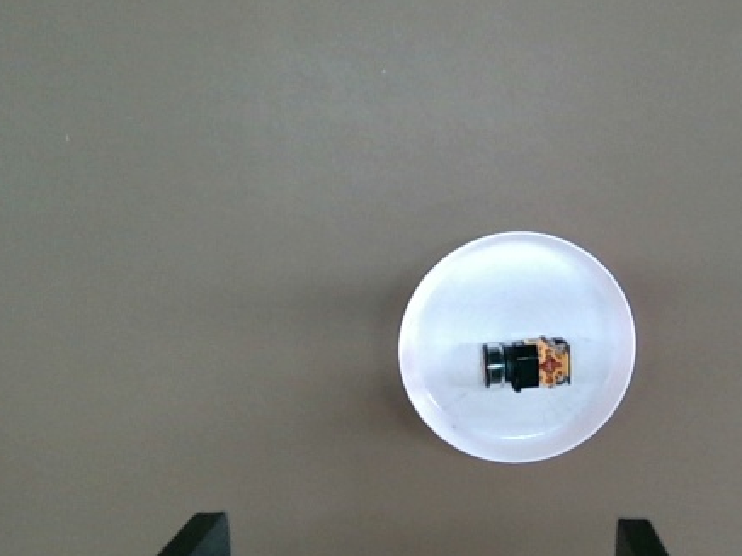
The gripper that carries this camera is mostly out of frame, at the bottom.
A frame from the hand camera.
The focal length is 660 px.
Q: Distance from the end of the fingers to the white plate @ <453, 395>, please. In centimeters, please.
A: 36.3 centimeters.
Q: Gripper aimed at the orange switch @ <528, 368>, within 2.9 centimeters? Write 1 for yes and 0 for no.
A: 0
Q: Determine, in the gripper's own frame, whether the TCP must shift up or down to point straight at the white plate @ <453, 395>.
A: Down.
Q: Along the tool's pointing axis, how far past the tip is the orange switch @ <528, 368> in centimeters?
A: 33.3 centimeters.
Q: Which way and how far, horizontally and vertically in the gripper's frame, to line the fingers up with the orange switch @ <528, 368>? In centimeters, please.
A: Right by 5.6 centimeters and down by 3.4 centimeters.
